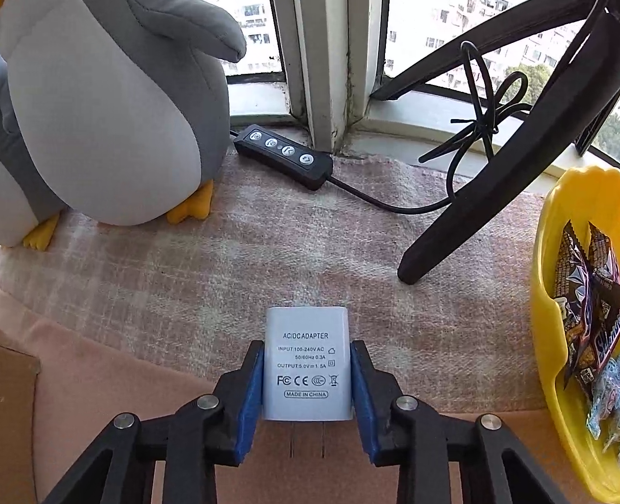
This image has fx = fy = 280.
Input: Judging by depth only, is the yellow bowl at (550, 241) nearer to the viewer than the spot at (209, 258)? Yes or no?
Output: yes
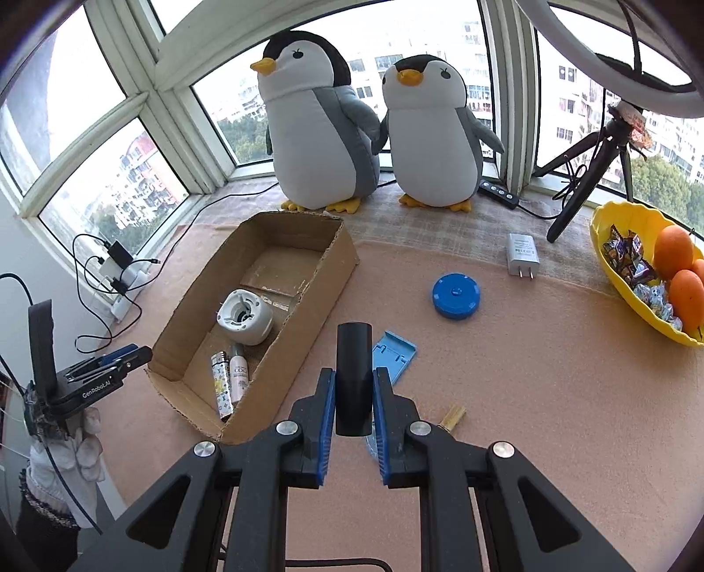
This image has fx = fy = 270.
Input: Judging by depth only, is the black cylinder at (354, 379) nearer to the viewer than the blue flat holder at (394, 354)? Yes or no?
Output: yes
